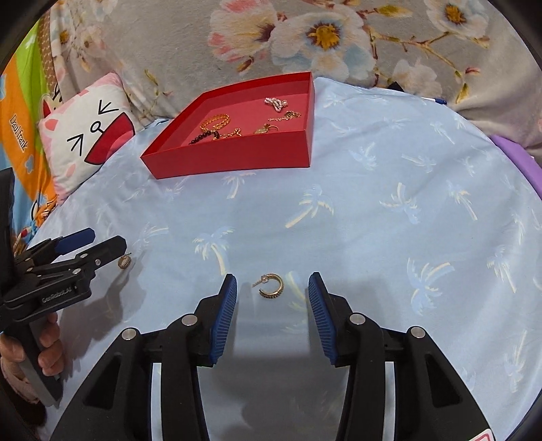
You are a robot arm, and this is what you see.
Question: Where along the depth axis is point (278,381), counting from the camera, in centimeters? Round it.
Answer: 10

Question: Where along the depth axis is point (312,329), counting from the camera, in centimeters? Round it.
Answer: 12

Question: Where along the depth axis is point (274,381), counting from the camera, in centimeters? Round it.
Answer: 10

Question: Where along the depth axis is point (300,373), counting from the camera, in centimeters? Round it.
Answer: 10

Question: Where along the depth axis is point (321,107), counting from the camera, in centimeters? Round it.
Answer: 31

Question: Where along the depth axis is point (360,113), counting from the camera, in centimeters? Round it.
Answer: 28

